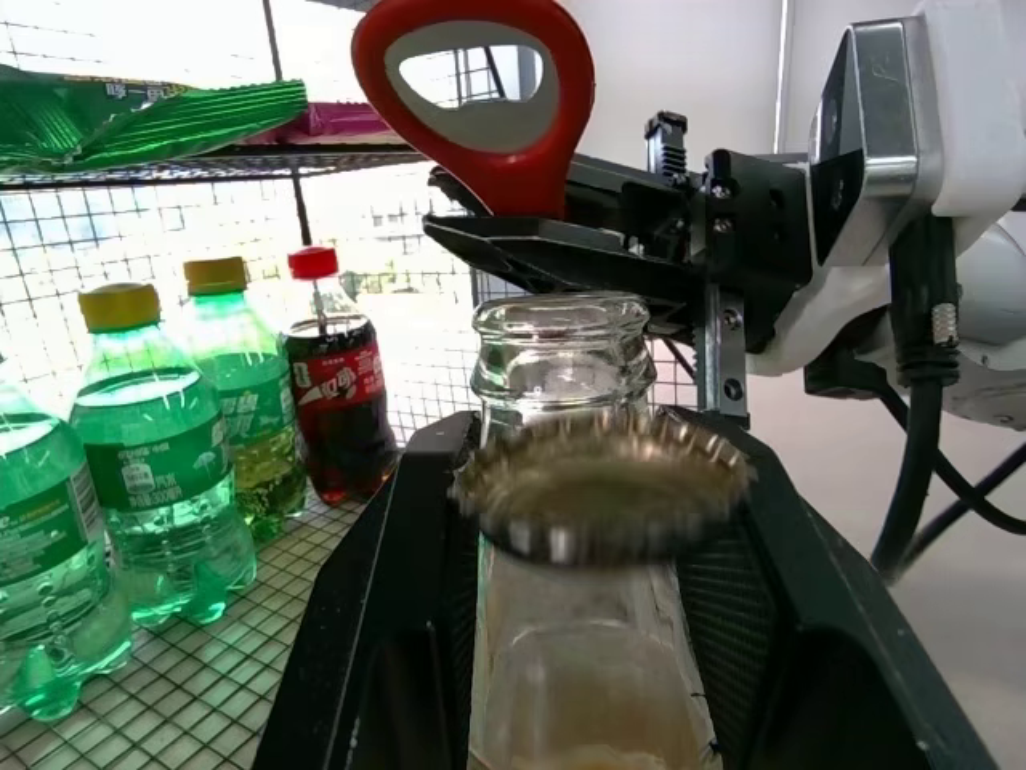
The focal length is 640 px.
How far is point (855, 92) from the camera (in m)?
0.12
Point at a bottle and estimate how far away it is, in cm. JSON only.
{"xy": [148, 421], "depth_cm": 27.6}
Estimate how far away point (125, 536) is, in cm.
28.2
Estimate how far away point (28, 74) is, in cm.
16.0
